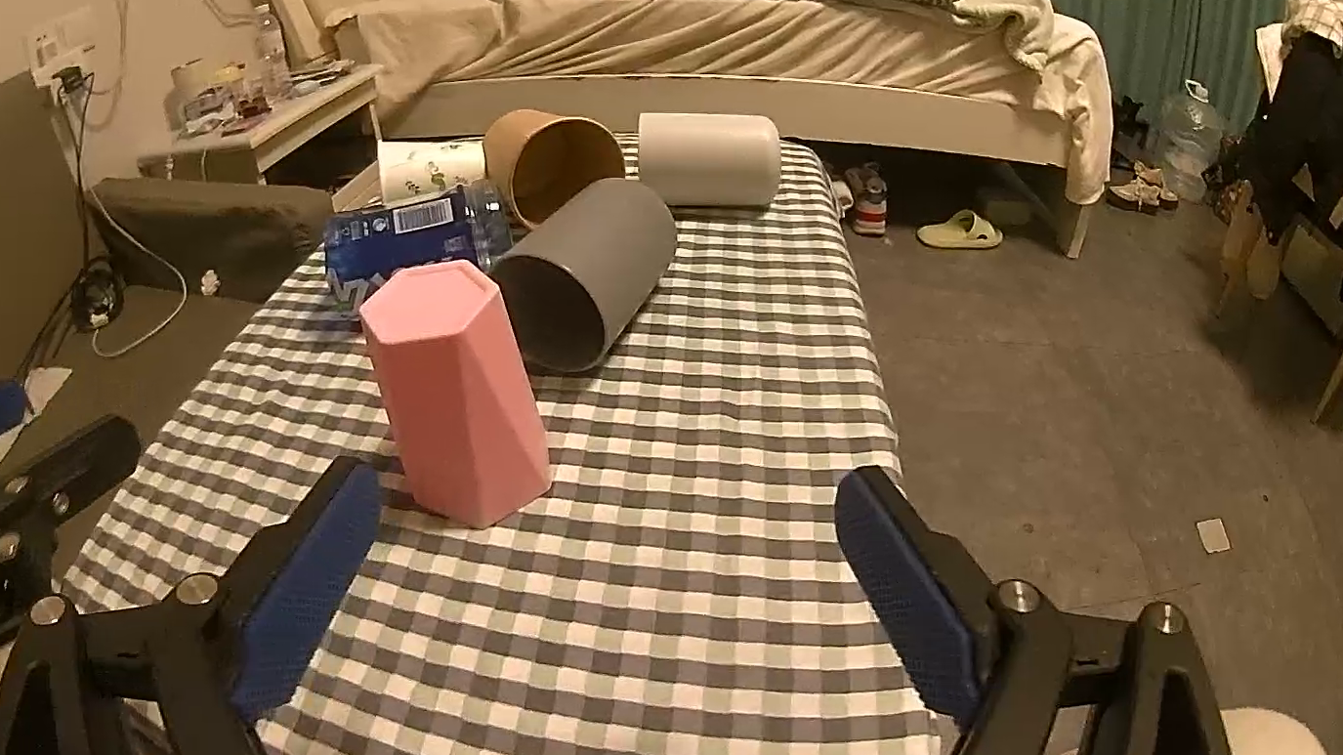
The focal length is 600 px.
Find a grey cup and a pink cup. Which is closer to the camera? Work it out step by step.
Grey cup: pixel (586, 270), depth ~ 28.0 cm
Pink cup: pixel (466, 424), depth ~ 20.9 cm
Depths: 20.9 < 28.0
Closer: pink cup
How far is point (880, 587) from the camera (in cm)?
8.4
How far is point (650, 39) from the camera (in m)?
1.222
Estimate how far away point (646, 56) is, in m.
1.240
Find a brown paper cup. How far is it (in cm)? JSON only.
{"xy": [542, 159], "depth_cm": 45.4}
